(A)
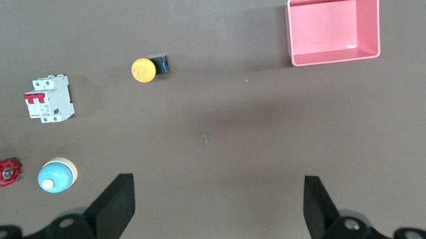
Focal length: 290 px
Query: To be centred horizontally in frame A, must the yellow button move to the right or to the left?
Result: right
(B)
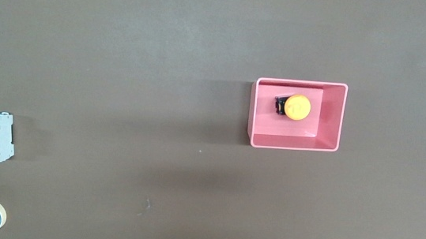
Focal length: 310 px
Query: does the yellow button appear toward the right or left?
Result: right
